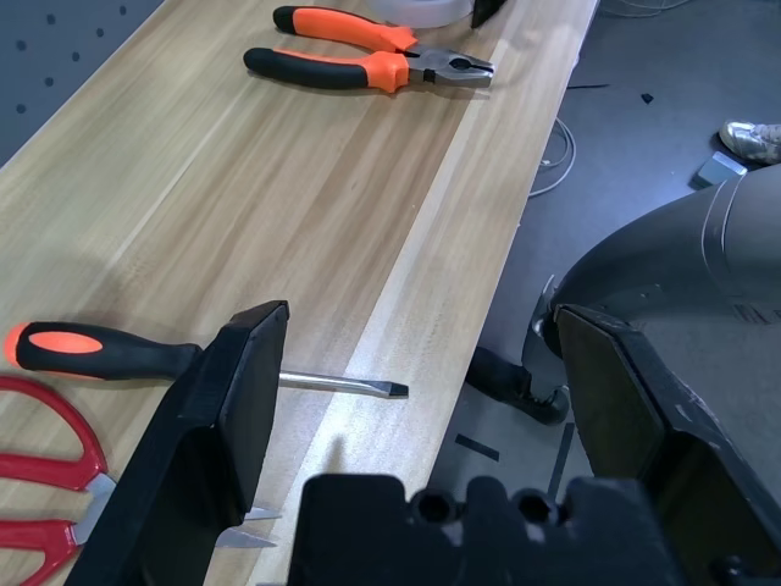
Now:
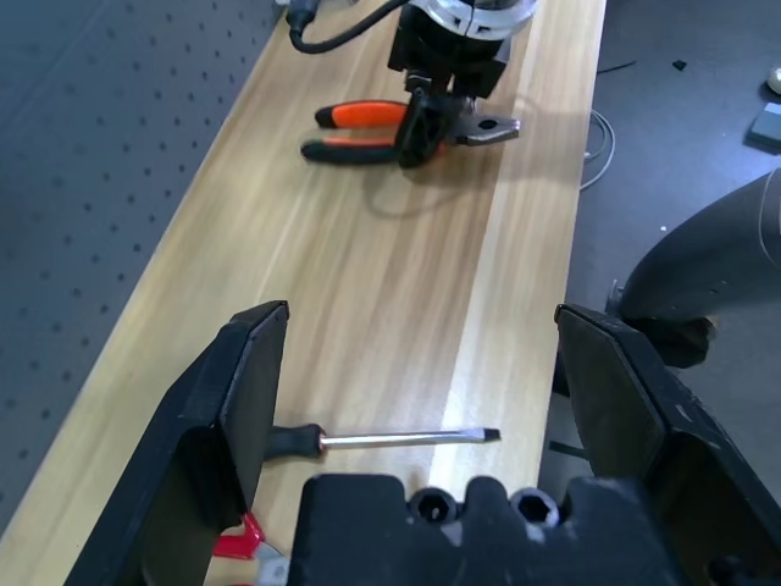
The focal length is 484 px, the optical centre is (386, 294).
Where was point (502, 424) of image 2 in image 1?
[412, 381]
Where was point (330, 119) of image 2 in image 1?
[289, 22]
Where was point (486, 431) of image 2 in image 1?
[393, 386]
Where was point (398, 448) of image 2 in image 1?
[290, 389]
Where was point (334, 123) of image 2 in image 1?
[293, 29]
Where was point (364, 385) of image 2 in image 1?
hidden
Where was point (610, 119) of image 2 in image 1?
[574, 132]
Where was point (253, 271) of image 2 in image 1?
[163, 167]
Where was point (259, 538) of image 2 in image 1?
[98, 469]
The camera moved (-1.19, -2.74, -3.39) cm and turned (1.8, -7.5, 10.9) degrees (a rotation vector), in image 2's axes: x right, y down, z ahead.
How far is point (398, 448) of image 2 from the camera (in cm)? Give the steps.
Match in image 1: (290, 389)
Lens distortion: small
Without the rotation = (290, 389) rotated by (-1.8, 7.5, -10.9) degrees = (375, 414)
Disparity in y = 414 − 448 = -34 px
Pixels from centre = 414 − 294 = 120 px
Depth = (focal length × move down − pixels from centre × move ahead) ÷ disparity = (484 × (-2.74) − 120 × (-3.39)) ÷ (-34) = (-1326.16 − (-406.8)) ÷ (-34) = -919.36 ÷ (-34) = 27.0 cm
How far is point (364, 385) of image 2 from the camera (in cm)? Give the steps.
Match in image 1: hidden, so can't triangulate
Depth ≈ 28.1 cm
